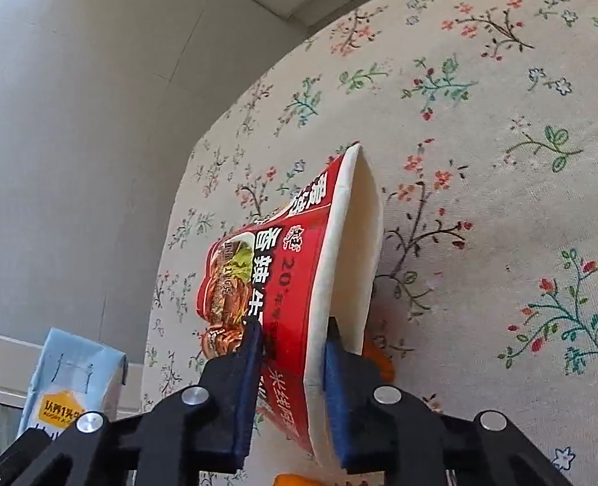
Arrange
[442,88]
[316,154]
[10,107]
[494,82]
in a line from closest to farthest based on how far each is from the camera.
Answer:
[494,82]
[442,88]
[316,154]
[10,107]

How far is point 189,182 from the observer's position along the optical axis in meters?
0.411

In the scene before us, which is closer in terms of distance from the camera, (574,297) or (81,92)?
(574,297)

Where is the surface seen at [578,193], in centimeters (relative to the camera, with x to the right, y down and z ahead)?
(11.1, -2.0, 10.3)

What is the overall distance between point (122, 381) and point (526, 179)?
0.741 feet

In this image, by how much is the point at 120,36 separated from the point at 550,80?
0.678 meters

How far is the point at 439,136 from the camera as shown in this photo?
15.6 centimetres

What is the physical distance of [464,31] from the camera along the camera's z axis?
0.500ft

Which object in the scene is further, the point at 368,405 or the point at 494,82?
the point at 494,82

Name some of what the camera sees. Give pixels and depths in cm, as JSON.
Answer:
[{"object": "carton", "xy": [74, 391], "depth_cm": 14.5}, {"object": "squashed red noodle cup", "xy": [293, 261], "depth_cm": 11.9}, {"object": "round table", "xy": [553, 126], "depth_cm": 11.5}]

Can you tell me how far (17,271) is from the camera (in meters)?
0.389

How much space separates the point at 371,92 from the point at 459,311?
136 millimetres

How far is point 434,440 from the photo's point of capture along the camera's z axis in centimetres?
6.1

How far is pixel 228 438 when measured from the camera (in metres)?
0.067

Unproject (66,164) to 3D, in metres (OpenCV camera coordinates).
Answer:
(-0.367, -0.125, 0.451)

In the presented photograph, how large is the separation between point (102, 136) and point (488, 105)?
55.9 centimetres

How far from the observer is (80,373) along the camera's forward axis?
152 mm

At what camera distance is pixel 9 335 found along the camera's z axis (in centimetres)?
36.8
